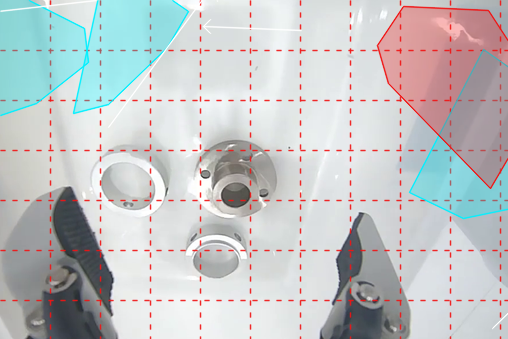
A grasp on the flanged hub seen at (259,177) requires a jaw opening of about 6 cm.
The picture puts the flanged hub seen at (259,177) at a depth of 18 cm.
